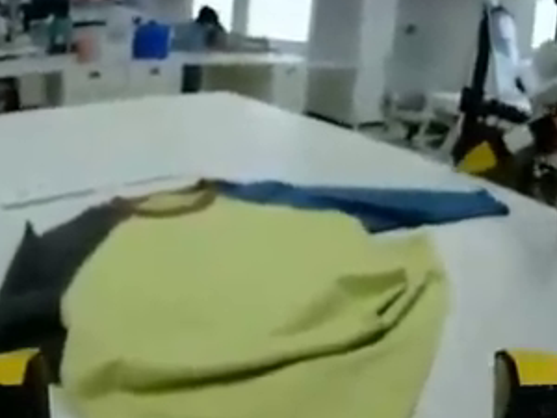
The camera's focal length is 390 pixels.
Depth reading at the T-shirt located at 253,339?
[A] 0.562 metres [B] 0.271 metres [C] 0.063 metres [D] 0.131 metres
[B] 0.271 metres

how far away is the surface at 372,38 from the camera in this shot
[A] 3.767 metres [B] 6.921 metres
[A] 3.767 metres

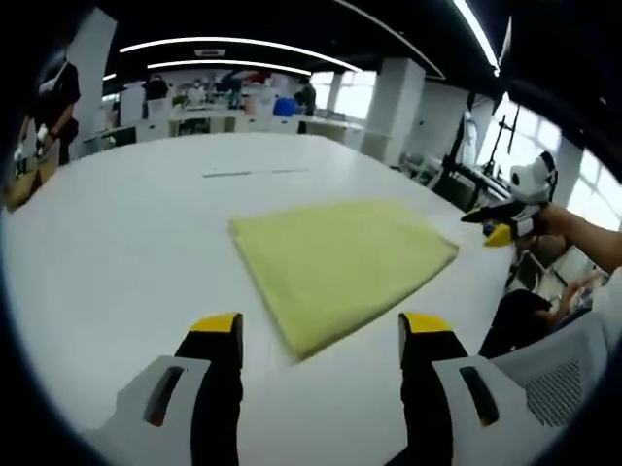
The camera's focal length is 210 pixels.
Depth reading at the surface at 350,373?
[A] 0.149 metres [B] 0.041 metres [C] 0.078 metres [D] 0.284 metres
[A] 0.149 metres

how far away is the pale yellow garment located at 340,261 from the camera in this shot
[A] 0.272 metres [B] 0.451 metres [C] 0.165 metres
[A] 0.272 metres

